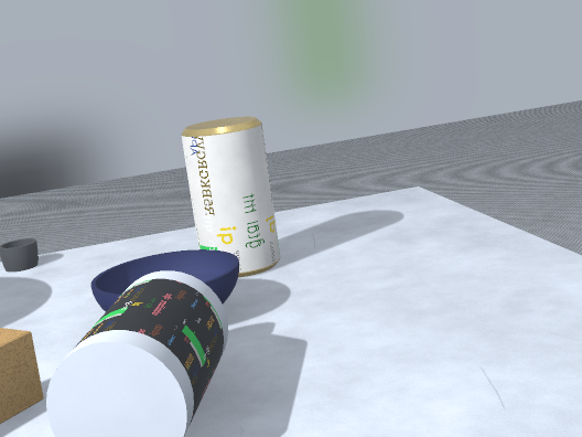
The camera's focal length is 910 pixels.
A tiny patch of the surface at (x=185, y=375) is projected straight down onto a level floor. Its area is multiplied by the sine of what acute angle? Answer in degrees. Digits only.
16
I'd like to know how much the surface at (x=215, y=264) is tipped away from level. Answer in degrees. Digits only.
72
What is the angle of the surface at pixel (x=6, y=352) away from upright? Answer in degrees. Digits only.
0
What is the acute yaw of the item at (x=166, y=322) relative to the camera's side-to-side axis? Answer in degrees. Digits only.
84
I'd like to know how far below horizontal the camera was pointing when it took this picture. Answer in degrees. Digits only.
13
